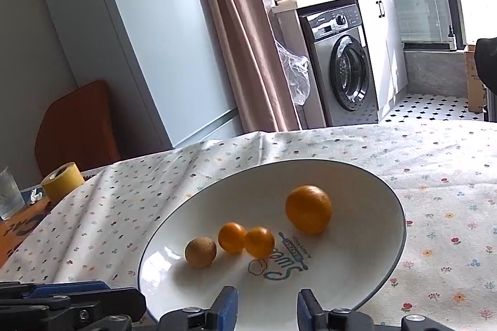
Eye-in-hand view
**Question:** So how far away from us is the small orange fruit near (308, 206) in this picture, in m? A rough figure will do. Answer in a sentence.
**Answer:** The small orange fruit near (308, 206) appears at a camera distance of 0.27 metres.

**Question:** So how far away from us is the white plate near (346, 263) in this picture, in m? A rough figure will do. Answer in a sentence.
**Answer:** The white plate near (346, 263) appears at a camera distance of 0.25 metres.

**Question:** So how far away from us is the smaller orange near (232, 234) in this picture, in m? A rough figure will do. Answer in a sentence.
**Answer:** The smaller orange near (232, 234) appears at a camera distance of 0.28 metres.

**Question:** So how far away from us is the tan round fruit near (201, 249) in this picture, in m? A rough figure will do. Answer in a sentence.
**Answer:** The tan round fruit near (201, 249) appears at a camera distance of 0.28 metres.

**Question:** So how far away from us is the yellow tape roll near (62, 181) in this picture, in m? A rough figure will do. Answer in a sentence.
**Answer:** The yellow tape roll near (62, 181) appears at a camera distance of 0.54 metres.

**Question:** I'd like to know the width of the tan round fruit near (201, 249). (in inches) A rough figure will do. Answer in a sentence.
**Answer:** The breadth of the tan round fruit near (201, 249) is about 1 inch.

